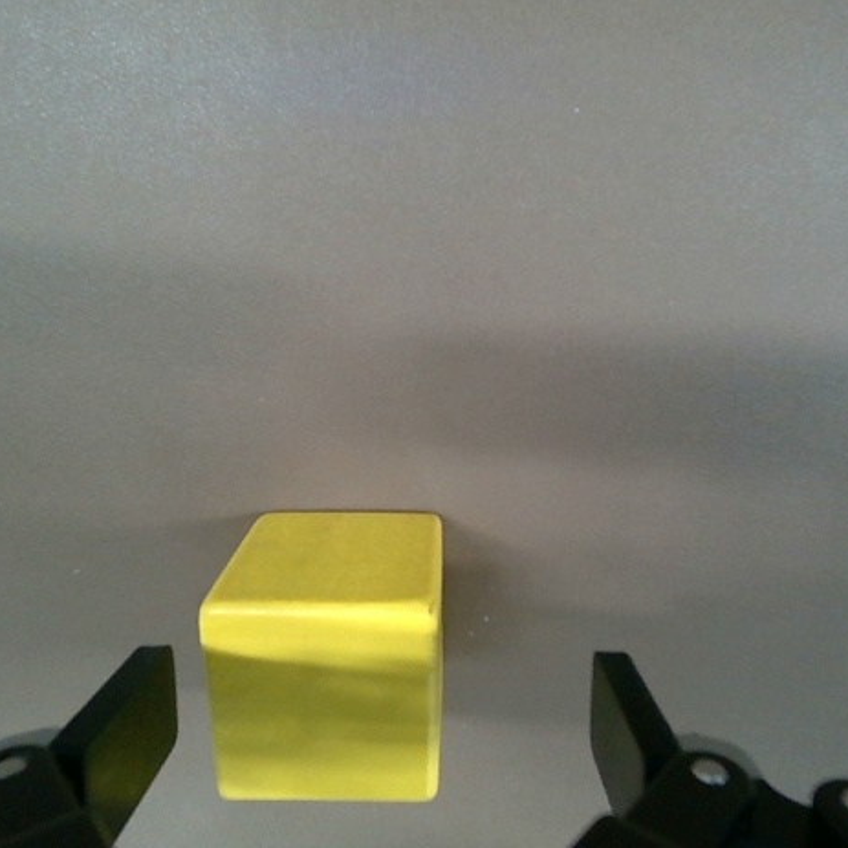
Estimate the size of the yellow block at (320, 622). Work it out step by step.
Actual size ≈ 6.6 cm
Edges: (320, 513), (320, 799)
Apparent size = 799 - 513 = 286 px
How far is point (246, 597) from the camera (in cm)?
14.7
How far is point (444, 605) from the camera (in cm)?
19.5
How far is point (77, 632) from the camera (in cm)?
20.0
